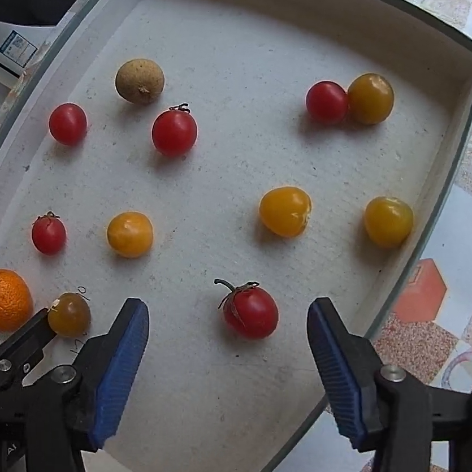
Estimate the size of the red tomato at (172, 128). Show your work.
Actual size: about 2.2 cm
Edge pixels: (164, 111), (184, 154)
Size in the image = sqrt((184 - 164)^2 + (154 - 111)^2) = 47 px
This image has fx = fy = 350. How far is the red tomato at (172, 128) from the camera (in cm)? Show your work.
Distance = focal length * actual size / size in the image = 350 * 2.2 / 47 = 16.4 cm
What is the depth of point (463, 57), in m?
0.127
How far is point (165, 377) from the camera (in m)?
0.157
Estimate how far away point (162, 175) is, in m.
0.170
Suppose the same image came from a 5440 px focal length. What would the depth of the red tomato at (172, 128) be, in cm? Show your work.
Distance = focal length * actual size / size in the image = 5440 * 2.2 / 47 = 254.6 cm
